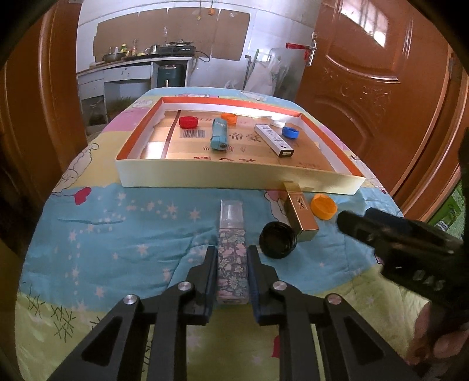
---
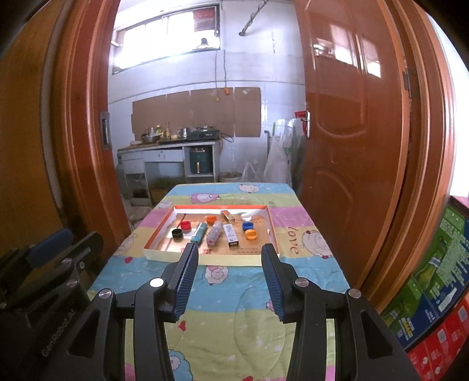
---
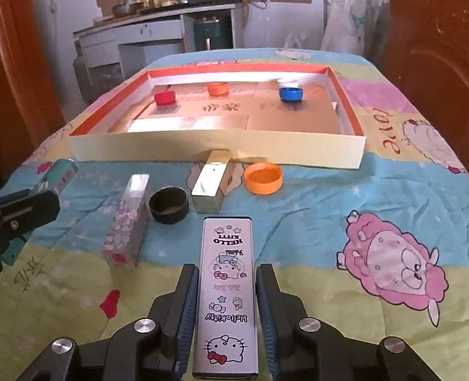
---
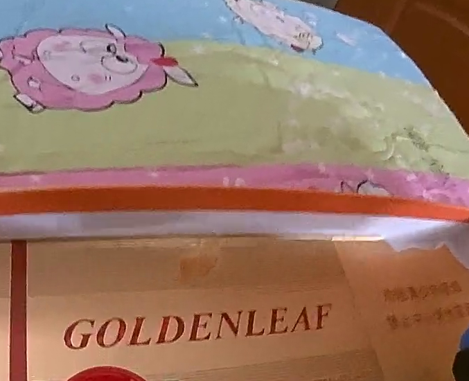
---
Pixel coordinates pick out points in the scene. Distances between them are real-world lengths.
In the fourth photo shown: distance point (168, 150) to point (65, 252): 0.084 meters
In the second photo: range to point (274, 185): 0.807 meters
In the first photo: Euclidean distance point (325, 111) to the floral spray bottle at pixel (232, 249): 0.913 meters
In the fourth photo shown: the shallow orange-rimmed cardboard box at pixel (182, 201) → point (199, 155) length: 0.065 meters
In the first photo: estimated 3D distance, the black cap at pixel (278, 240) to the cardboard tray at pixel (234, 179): 0.071 meters
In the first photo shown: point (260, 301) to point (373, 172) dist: 0.693 meters
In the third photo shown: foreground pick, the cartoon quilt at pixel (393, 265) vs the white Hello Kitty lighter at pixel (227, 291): the white Hello Kitty lighter
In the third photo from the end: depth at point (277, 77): 1.862 meters
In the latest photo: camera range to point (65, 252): 0.160 meters
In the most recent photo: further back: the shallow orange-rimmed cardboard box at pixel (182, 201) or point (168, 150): point (168, 150)
